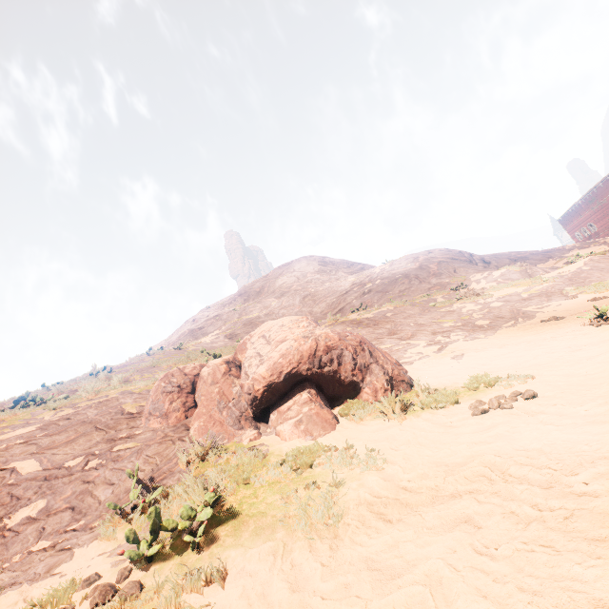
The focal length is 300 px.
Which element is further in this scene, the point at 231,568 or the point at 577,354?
the point at 577,354

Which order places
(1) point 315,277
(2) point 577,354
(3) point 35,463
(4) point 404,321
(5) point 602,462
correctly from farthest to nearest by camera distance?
(1) point 315,277 > (4) point 404,321 > (3) point 35,463 > (2) point 577,354 > (5) point 602,462

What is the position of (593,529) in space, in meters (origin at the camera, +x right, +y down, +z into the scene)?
(1.66, 1.29, 1.75)

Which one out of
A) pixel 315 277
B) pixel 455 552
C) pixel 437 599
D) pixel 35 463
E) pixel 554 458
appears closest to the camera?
pixel 437 599

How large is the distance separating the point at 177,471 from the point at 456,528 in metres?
4.17

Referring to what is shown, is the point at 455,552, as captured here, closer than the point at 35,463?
Yes

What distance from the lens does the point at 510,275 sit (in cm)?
1883

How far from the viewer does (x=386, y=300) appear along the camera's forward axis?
22.1 m

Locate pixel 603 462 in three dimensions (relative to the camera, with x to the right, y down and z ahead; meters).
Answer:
(2.24, 1.19, 2.28)

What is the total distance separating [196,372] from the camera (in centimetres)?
731

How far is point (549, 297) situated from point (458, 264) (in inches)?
553

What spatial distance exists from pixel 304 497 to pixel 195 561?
119 centimetres

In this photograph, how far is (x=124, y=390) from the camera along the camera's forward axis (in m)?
8.80

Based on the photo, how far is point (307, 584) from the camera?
88.6 inches

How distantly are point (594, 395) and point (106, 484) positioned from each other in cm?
672

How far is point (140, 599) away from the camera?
2.50m

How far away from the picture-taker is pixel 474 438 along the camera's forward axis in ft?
11.4

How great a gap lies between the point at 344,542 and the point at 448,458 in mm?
1461

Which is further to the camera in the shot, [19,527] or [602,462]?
[19,527]

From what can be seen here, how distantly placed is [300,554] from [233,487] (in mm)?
1611

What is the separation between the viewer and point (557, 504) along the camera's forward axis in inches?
81.2

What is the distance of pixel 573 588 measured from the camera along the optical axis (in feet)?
4.81

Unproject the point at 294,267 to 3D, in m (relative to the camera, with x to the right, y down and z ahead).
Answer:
(-1.50, -5.50, 45.69)
